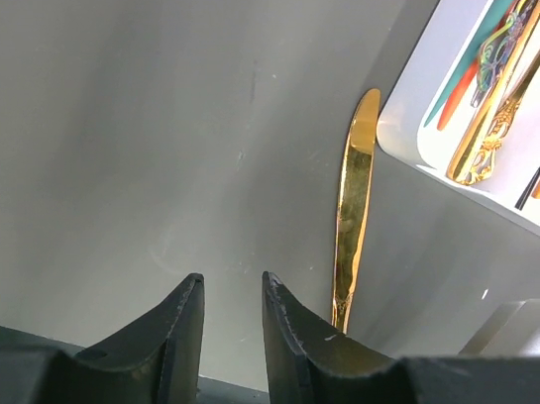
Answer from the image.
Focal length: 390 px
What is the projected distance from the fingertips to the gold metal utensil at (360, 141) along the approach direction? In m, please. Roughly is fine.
0.09 m
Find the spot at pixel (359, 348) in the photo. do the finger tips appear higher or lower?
higher
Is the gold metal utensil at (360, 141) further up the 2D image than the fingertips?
yes
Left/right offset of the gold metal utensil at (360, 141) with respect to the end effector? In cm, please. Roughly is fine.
7 cm right
